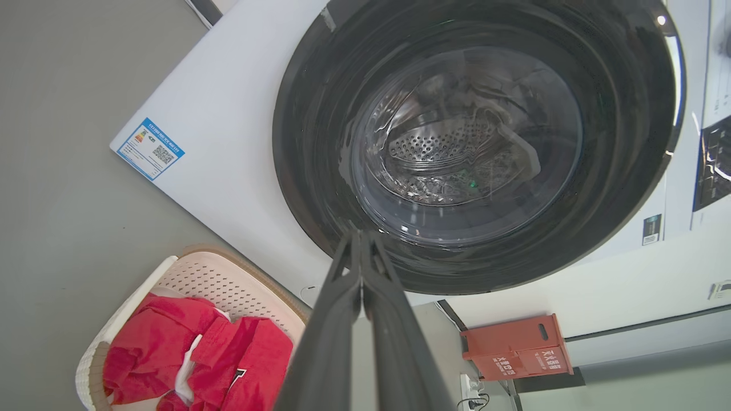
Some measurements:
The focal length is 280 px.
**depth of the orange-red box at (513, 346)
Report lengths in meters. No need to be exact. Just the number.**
1.33

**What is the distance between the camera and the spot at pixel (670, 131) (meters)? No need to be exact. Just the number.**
0.28

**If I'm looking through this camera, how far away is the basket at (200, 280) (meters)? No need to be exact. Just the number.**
0.41

